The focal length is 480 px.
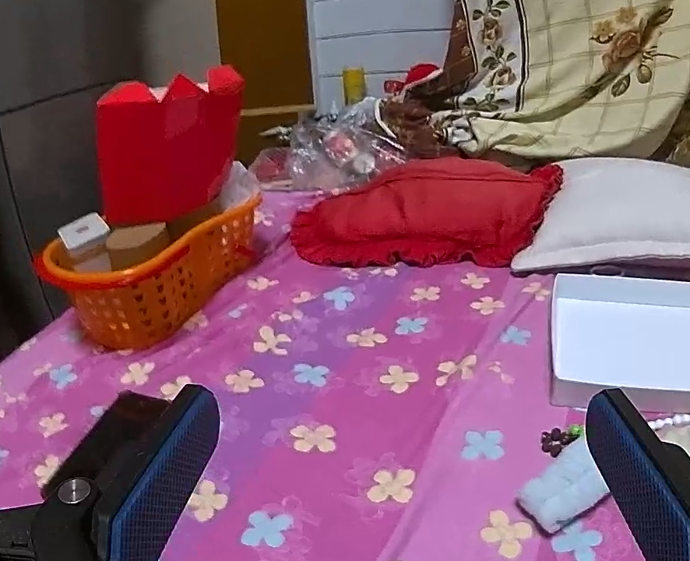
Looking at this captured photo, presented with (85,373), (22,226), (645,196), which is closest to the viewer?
(85,373)

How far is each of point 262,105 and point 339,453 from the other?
4.310ft

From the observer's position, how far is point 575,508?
273 millimetres

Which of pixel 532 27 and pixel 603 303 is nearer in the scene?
pixel 603 303

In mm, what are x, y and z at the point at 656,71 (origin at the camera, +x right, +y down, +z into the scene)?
(687, -473, 836)

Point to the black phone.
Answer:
[110, 453]

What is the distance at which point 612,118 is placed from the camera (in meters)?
0.91

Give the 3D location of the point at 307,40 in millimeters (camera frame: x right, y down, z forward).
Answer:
(-129, -715, 1313)

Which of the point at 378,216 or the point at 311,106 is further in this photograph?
the point at 311,106

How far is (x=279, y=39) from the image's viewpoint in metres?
1.34

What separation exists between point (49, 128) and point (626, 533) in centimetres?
144.1

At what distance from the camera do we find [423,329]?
1.751 ft

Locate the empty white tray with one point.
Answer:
[682, 382]

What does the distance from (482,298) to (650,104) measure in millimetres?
688

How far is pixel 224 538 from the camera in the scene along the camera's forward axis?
31.3cm

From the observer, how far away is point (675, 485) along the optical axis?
6.4 centimetres

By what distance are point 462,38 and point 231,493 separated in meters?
1.07

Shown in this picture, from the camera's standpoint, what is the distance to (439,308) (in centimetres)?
56.7

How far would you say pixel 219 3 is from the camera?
1343mm
